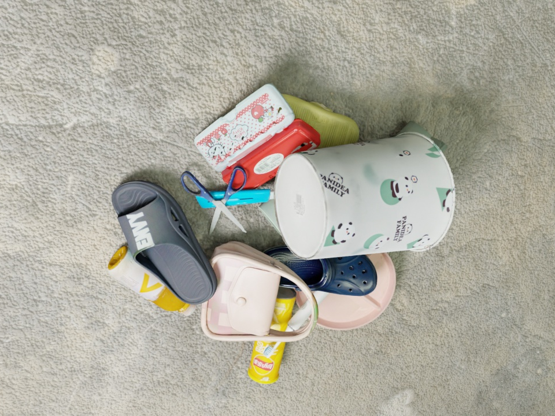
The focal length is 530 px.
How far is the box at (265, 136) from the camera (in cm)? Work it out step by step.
Opposite edges: (213, 168), (292, 109)
Real size across the view ≈ 18.0 cm
Size in the image = sqrt((292 - 213)^2 + (168 - 109)^2) = 99 px
Depth = focal length * real size / size in the image = 530 * 18.0 / 99 = 96.4 cm
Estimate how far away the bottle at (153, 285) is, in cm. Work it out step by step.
Opposite edges: (115, 251), (186, 315)
Real size across the view ≈ 18.5 cm
Size in the image = sqrt((186 - 115)^2 + (315 - 251)^2) = 96 px
Depth = focal length * real size / size in the image = 530 * 18.5 / 96 = 102.1 cm
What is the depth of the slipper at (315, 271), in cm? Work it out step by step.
Opposite edges: (264, 253), (373, 265)
Real size across the view ≈ 22.3 cm
Size in the image = sqrt((373 - 264)^2 + (265 - 253)^2) = 110 px
Depth = focal length * real size / size in the image = 530 * 22.3 / 110 = 107.4 cm
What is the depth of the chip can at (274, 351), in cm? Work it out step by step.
Opposite edges: (282, 287), (260, 383)
Real size across the view ≈ 21.6 cm
Size in the image = sqrt((282 - 260)^2 + (383 - 287)^2) = 98 px
Depth = focal length * real size / size in the image = 530 * 21.6 / 98 = 116.8 cm
